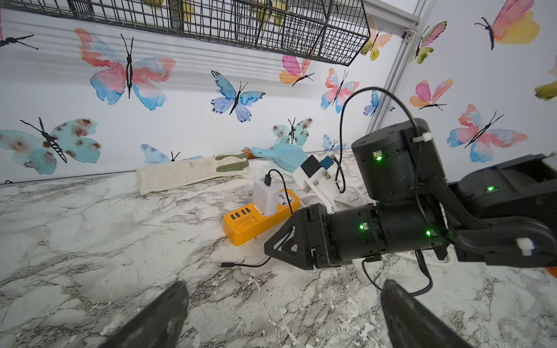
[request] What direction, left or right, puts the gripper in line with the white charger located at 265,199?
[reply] left
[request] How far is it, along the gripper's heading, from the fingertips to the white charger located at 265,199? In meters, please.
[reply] about 0.23 meters
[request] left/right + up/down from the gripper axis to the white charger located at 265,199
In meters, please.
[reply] 0.03 meters to the left and 0.10 meters down
